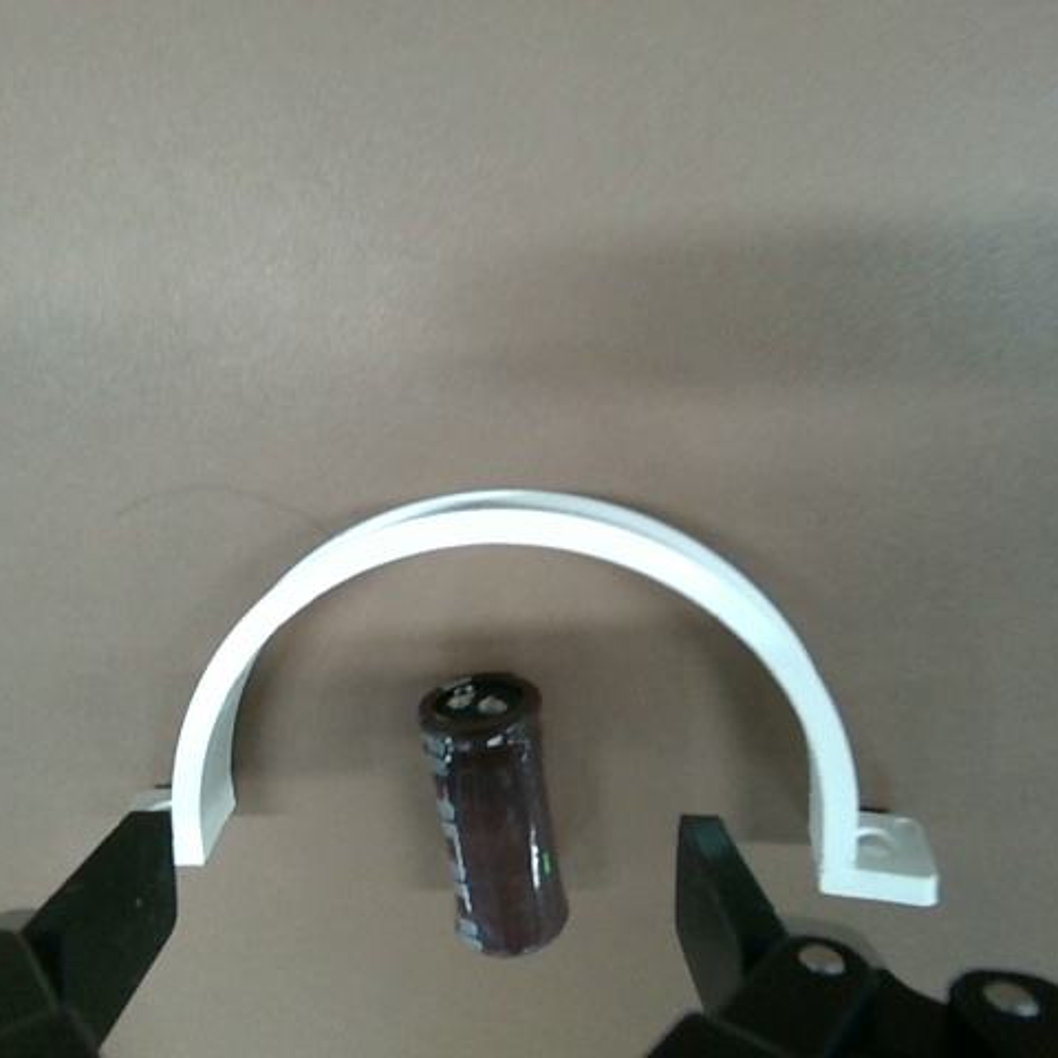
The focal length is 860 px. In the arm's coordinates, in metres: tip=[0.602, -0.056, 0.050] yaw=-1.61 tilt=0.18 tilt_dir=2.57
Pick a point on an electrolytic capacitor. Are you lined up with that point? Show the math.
Electrolytic capacitor: at (490, 814)
Going straight down, the gripper lands at: (445, 779)
Offset right in the image ~ 0.009 m
Offset up in the image ~ -0.009 m
Image right, in the arm's axes = (cos(yaw), sin(yaw)) = (cos(-1.61), sin(-1.61)) = (-0.039, -0.999)
Image up, in the arm's axes = (-sin(yaw), cos(yaw)) = (0.999, -0.039)
Move = offset right * image right + offset up * image up = 0.009 * (-0.039, -0.999) + (-0.009) * (0.999, -0.039) = (-0.009, -0.009) m
New position = tip + move = (0.602, -0.056) + (-0.009, -0.009) = (0.593, -0.065) m
Distance to move = sqrt((-0.009)**2 + (-0.009)**2) = 0.013 m
Lined up (within 0.02 m)? 0.013 < 0.02, so yes
